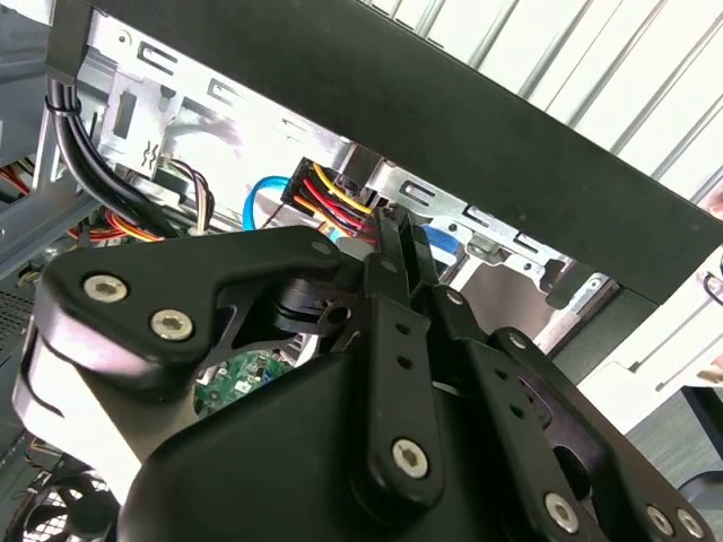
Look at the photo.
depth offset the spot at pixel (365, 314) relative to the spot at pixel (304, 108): -39 mm
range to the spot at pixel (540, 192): 147 mm
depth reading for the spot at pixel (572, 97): 299 mm
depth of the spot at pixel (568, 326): 180 mm
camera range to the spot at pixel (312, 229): 122 mm
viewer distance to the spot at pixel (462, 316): 122 mm
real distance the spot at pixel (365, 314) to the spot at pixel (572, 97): 277 mm
